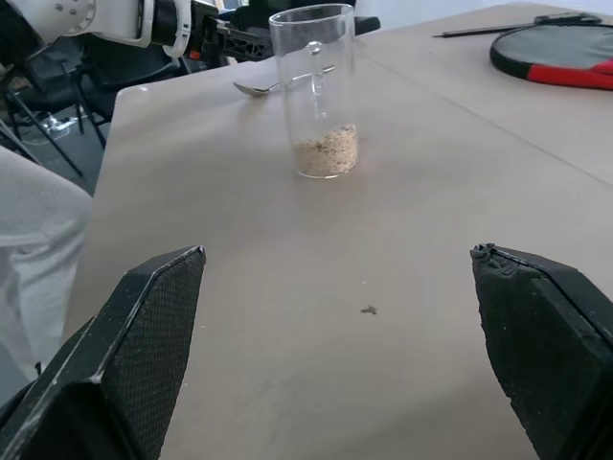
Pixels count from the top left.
[request] am i right that the spot at pixel <150, 299> is further from camera than the spot at pixel <309, 156>
(yes/no)
[reply] no
[request] am i right that the spot at pixel <482, 53> is further from camera than the spot at pixel <280, 160>
(yes/no)
[reply] yes
[request] am i right that the spot at pixel <535, 262> is further from camera than the spot at pixel <301, 394>
(yes/no)
[reply] no
[request] Distance of the spot at pixel <342, 320> from the lens? (in mm)
[reply] 197 mm
[request] What distance is there between the spot at pixel <342, 320> and the spot at pixel <482, 53>? (in mm)
[reply] 470 mm
